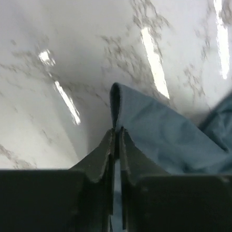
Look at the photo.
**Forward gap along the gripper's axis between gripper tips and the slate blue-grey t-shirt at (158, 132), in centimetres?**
3.8 centimetres

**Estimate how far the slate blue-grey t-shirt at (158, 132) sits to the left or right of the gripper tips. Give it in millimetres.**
right by 44 millimetres

